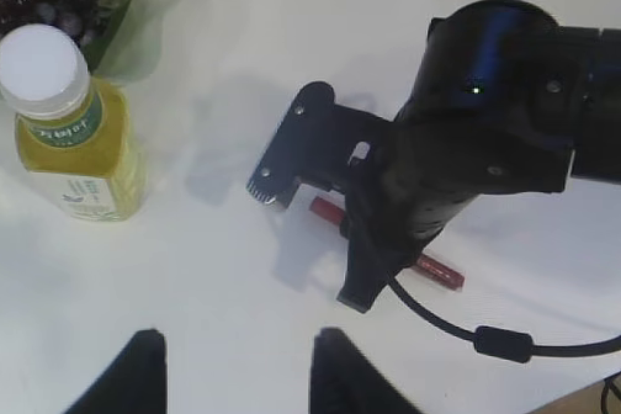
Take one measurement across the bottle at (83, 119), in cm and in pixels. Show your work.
Actual size ≈ 6.3 cm
Endpoints: (16, 140), (125, 107)
Size in pixels = √((125 − 16)² + (140 − 107)²) = 114 px
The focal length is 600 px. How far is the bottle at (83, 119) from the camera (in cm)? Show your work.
Distance from the camera = focal length × actual size / size in pixels = 600 × 6.3 / 114 = 33.2 cm
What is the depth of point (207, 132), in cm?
49.0
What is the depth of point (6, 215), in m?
0.465
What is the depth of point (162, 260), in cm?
46.4
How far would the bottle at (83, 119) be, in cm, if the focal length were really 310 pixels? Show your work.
Distance from the camera = focal length × actual size / size in pixels = 310 × 6.3 / 114 = 17.1 cm
